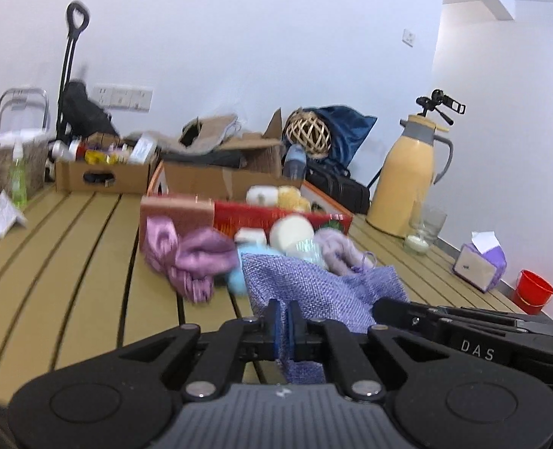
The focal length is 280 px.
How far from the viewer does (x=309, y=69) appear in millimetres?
1130

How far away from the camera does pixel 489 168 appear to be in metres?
1.781

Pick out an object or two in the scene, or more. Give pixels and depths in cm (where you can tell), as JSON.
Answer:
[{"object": "tissue box", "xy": [479, 263], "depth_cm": 47.1}, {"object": "purple woven cloth bag", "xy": [316, 287]}]

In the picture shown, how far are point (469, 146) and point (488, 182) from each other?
361mm

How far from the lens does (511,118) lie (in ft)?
5.132

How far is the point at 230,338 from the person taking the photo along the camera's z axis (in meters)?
0.088

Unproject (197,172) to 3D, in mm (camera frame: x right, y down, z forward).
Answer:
(-169, -111, 582)

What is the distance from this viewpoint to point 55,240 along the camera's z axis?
12.34 inches

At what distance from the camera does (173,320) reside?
0.251m

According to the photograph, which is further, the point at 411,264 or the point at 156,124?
the point at 156,124

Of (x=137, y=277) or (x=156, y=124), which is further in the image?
(x=156, y=124)

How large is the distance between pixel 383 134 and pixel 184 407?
1545 millimetres

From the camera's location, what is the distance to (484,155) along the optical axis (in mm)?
1818

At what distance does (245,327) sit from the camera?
10.1 centimetres

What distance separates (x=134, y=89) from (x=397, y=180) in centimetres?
100.9

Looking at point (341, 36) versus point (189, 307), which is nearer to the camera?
point (189, 307)

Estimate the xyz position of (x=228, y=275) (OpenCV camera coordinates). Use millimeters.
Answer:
(-55, 58, 317)

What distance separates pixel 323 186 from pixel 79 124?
31.56 inches
